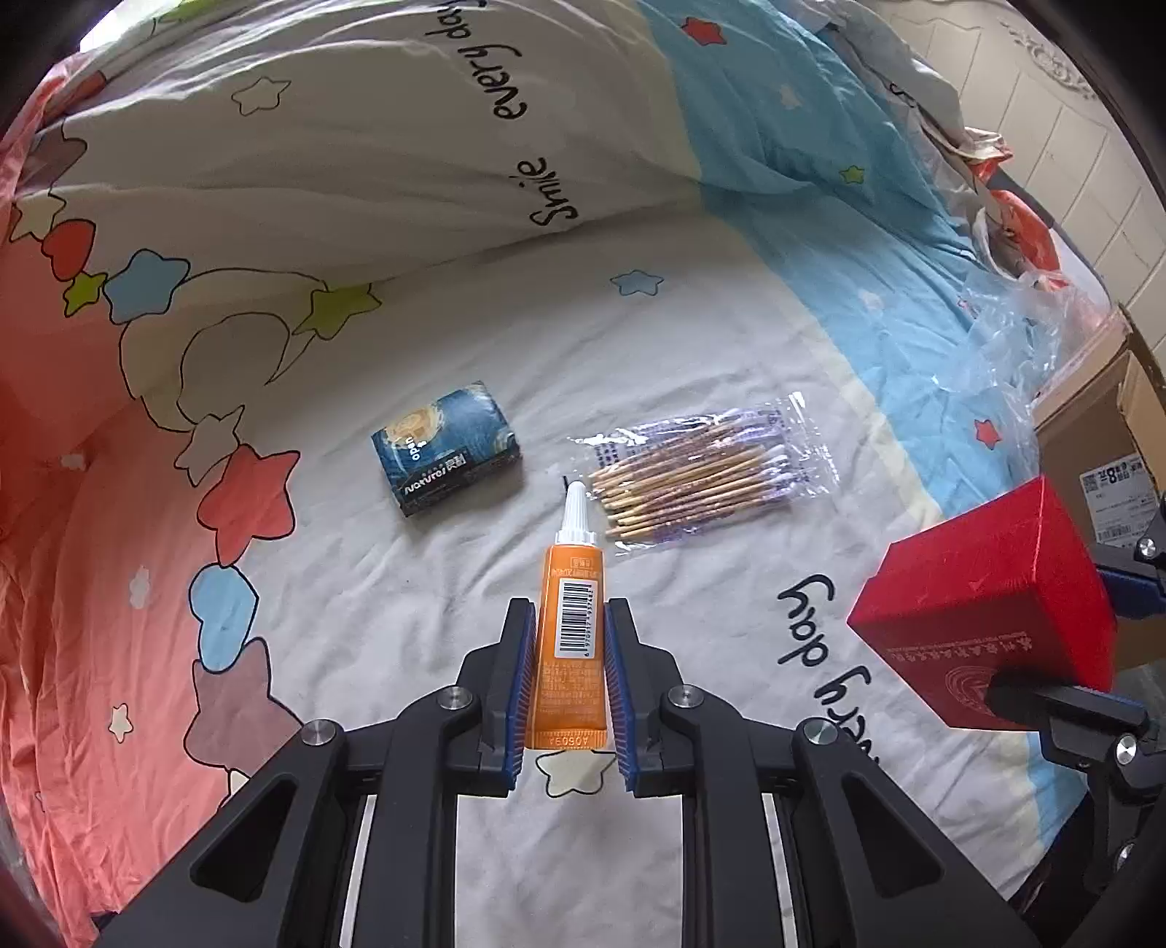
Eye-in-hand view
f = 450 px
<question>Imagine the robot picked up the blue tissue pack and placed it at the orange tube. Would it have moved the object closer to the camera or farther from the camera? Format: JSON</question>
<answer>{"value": "closer"}</answer>
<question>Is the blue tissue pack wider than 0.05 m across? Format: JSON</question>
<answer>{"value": true}</answer>
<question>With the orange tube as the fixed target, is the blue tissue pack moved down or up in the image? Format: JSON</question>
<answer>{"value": "down"}</answer>
